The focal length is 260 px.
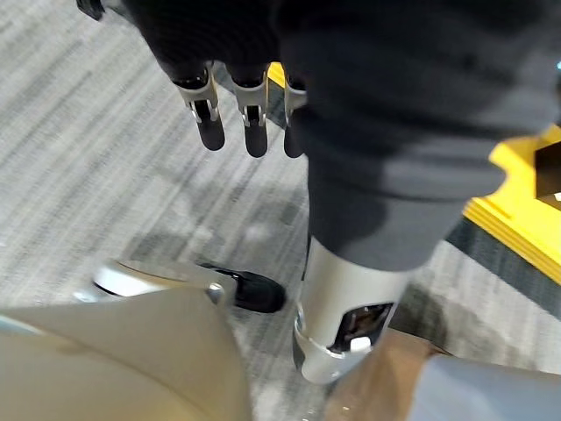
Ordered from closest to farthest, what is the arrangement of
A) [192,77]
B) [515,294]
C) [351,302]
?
1. [351,302]
2. [192,77]
3. [515,294]

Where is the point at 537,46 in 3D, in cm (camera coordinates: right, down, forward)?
(4.0, -2.7, 4.2)

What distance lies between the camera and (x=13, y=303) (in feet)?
1.497

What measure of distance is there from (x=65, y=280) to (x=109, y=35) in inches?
21.42

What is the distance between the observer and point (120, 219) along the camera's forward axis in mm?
527

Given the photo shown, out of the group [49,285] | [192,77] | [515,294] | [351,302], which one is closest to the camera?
[351,302]

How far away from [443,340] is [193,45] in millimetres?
712

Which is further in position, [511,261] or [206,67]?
[511,261]

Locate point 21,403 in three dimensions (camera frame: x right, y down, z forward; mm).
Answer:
(-100, 70, 97)

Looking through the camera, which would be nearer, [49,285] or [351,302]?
[351,302]

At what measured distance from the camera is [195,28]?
7.3 cm

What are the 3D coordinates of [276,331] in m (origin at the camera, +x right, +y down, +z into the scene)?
(-0.022, 0.228, 0.530)

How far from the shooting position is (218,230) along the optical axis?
0.558m

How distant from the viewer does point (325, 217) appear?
7.4cm

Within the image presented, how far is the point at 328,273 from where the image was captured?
83mm

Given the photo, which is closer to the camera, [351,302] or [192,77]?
[351,302]

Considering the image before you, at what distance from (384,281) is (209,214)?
1.716 feet

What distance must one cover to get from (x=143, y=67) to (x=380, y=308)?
733mm

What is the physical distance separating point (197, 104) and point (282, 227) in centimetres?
45.1

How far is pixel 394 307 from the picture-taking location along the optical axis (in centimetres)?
8.9

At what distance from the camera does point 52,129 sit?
0.539 meters

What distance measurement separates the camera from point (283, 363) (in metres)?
0.517

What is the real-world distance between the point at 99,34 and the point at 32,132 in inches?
10.56
